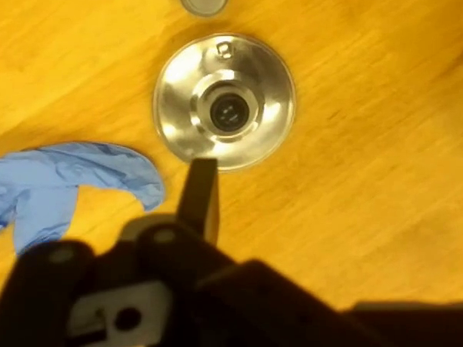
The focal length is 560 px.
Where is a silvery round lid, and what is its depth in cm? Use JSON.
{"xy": [224, 88], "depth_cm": 36.3}
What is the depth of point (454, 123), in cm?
42.6
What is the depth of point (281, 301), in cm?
8.7
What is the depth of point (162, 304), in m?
0.113
